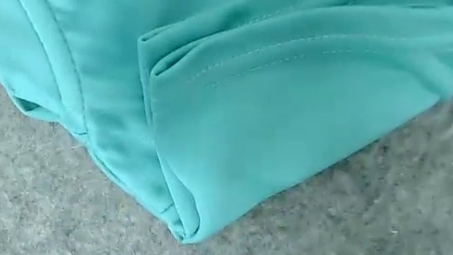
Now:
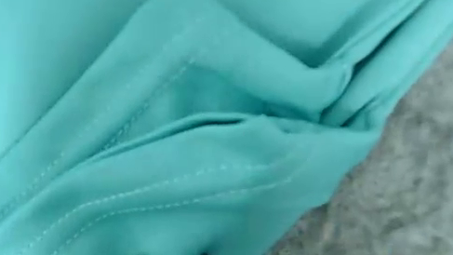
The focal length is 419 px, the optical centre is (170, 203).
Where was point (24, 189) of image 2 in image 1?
[275, 6]
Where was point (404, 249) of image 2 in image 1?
out of view
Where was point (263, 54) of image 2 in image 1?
out of view
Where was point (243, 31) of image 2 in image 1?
out of view
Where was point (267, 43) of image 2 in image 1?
out of view
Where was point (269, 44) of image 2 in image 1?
out of view
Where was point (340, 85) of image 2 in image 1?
out of view
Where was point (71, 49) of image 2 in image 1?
out of view
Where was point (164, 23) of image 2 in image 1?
out of view
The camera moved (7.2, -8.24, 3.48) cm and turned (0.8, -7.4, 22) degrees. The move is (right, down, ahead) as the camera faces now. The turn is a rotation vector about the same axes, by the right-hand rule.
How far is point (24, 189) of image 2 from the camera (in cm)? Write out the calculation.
Match in image 1: (275, 6)
Lens distortion: small
Without the rotation = (275, 6) rotated by (-0.8, 7.4, -22) degrees = (249, -28)
Parallax in x = 249 - 24 = 225 px
Pixels from centre = 249 - 170 = 79 px
Depth = (focal length * move right - pixels from centre * move ahead) / parallax = (419 * 7.2 - 79 * 3.48) / 225 = (3016.8 - 274.92) / 225 = 2741.88 / 225 = 12.2 cm
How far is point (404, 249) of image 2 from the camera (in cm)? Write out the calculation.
Match in image 1: out of view, so can't triangulate
Depth: about 13.0 cm
